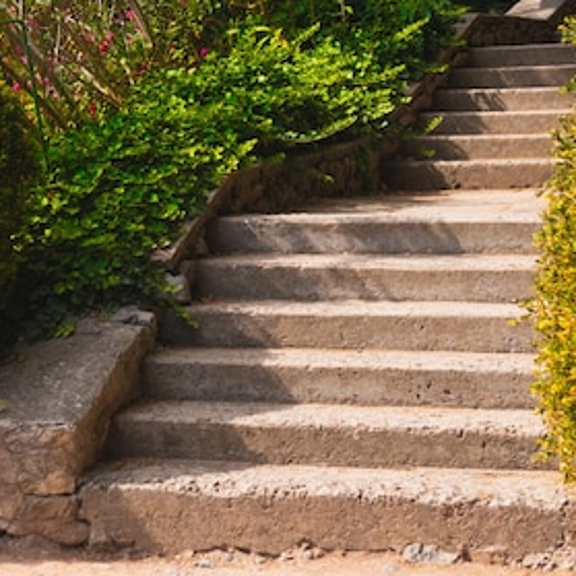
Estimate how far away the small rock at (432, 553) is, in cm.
452.7
